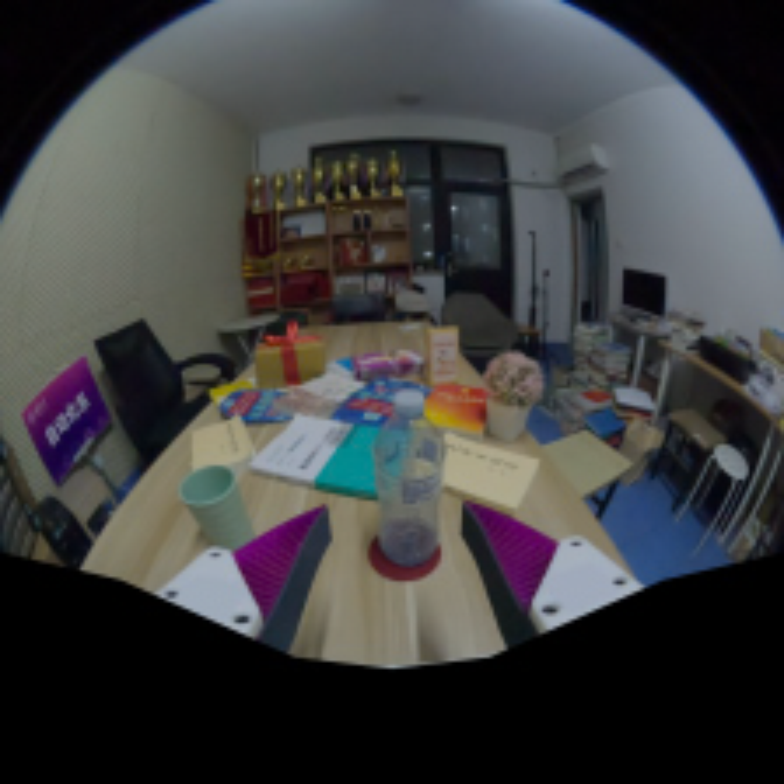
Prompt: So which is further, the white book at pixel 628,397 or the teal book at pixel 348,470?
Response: The white book

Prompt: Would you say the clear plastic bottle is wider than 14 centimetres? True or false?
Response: False

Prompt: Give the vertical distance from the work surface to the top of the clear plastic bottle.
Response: 20.4 centimetres

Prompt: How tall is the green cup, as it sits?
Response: 10.5 centimetres

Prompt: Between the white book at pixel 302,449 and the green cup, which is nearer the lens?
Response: The green cup

